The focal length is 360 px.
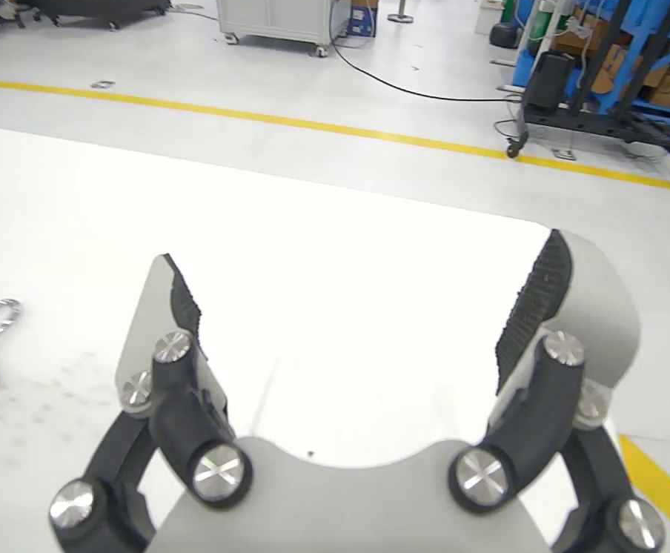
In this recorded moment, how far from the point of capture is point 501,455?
66mm

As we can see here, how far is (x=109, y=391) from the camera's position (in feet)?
0.916

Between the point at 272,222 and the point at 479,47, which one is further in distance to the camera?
the point at 479,47

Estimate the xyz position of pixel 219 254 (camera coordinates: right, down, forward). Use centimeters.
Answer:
(-11.7, -2.3, 37.2)

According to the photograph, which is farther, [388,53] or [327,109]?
[388,53]

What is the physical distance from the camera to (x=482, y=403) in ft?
0.939

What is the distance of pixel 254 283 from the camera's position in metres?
0.350

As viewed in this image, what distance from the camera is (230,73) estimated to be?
239.8cm

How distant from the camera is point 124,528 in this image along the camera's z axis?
69 millimetres

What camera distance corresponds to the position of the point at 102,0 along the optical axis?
265.7 cm

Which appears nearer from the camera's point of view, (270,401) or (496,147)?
(270,401)

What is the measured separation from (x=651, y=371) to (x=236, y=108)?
2.259 m

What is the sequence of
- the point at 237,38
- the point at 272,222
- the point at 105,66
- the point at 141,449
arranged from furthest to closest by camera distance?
1. the point at 237,38
2. the point at 105,66
3. the point at 272,222
4. the point at 141,449

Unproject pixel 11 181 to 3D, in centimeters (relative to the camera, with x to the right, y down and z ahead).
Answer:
(-42.4, -12.1, 43.7)

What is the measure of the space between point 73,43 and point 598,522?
3.997m

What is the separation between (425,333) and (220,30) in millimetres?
3778

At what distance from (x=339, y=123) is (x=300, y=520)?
7.085 ft

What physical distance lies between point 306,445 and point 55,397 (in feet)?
0.640

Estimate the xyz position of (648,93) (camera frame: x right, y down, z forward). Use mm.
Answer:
(1892, -1085, 1880)

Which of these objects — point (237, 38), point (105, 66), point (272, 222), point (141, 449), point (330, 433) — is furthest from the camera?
point (237, 38)

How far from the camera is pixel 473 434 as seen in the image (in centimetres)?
27.2

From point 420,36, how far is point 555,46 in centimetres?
150.5

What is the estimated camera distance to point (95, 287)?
1.114ft
